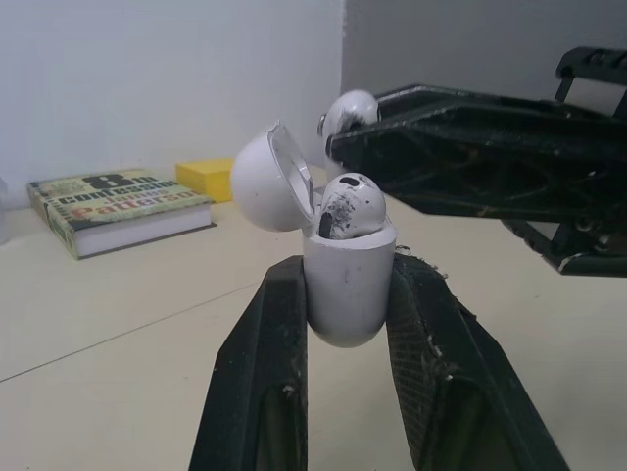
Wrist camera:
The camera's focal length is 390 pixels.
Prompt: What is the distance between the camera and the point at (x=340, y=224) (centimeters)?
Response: About 7.6 cm.

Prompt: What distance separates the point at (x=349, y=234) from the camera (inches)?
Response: Roughly 3.0 in from the viewpoint.

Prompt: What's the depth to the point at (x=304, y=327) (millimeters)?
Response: 67 mm.

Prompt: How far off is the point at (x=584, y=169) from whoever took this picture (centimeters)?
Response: The depth is 8.3 cm.

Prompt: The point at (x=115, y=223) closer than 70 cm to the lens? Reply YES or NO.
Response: YES

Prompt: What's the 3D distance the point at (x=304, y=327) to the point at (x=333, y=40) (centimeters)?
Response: approx 87.9 cm

